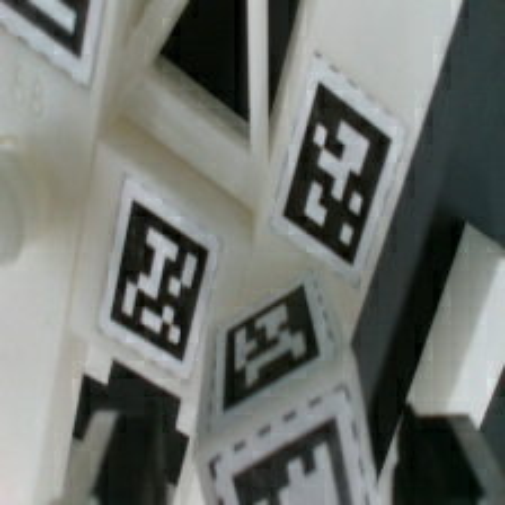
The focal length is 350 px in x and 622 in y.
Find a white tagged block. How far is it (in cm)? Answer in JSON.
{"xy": [287, 422], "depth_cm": 6.8}
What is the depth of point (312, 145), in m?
0.094
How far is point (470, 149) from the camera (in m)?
0.189
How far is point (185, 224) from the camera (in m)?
0.095
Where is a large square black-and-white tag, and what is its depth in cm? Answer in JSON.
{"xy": [163, 264], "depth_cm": 9.7}
